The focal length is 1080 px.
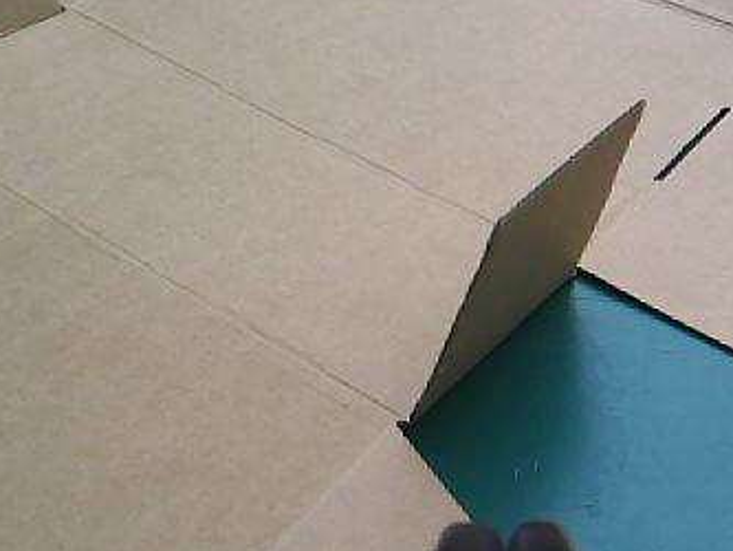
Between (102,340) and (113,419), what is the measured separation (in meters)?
0.034

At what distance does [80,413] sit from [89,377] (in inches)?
0.56

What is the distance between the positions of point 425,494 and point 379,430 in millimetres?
28

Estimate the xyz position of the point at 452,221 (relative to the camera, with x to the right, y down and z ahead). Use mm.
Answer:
(32, -20, 408)

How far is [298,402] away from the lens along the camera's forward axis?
1.144ft

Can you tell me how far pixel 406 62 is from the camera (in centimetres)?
48.2

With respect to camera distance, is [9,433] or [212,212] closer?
[9,433]

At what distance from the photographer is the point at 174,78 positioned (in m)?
0.476

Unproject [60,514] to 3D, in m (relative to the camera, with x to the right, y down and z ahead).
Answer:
(-0.087, 0.069, 0.323)

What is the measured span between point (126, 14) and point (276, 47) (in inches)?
2.85

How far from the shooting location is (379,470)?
328 mm

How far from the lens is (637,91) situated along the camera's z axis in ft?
1.525

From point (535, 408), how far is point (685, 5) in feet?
0.859

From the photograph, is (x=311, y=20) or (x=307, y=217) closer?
(x=307, y=217)

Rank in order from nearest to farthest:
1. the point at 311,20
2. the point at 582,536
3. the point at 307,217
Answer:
1. the point at 582,536
2. the point at 307,217
3. the point at 311,20

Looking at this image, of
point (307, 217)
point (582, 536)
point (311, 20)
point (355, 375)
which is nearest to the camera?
point (582, 536)

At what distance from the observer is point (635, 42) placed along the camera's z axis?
1.612 feet

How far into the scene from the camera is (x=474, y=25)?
503mm

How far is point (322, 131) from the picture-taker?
1.472 feet

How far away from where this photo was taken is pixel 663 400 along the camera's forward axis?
0.344m

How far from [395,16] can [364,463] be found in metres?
0.252

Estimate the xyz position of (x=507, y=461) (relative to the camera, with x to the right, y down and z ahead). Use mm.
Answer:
(43, 57, 330)

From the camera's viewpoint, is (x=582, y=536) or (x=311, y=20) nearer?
(x=582, y=536)
